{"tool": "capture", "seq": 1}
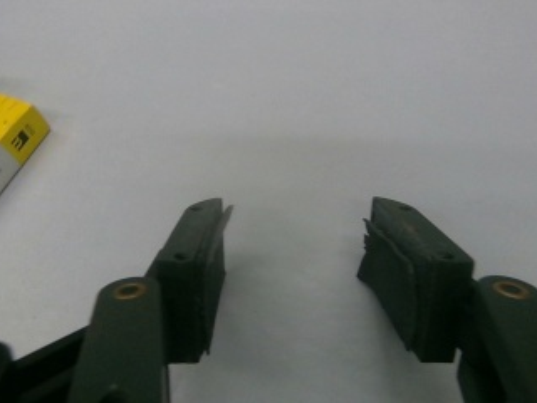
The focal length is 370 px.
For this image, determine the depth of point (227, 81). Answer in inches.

Around 6 inches.

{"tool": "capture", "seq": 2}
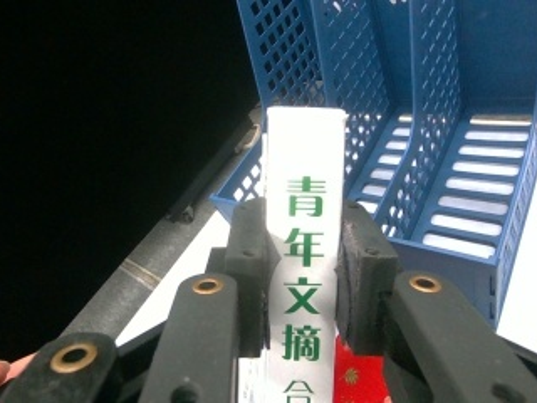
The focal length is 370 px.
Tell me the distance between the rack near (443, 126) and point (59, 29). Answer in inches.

Around 40 inches.

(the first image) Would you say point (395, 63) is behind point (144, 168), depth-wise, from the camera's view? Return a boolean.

True

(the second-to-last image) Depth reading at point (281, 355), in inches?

Around 4 inches.

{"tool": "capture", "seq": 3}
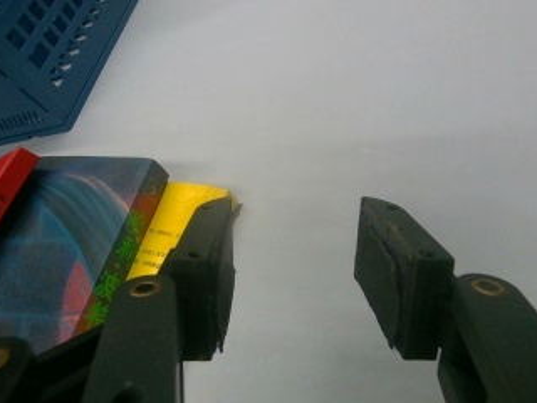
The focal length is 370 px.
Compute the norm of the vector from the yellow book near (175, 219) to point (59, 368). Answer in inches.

Around 5 inches.

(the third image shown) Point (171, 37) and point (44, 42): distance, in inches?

Around 4 inches.

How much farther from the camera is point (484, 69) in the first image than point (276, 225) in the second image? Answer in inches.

3 inches.

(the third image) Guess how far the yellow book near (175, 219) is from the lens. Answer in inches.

Around 7 inches.

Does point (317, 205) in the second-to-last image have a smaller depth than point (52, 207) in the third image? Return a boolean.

True

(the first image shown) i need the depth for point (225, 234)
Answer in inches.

Around 5 inches.

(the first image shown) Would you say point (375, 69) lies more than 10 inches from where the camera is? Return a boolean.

False

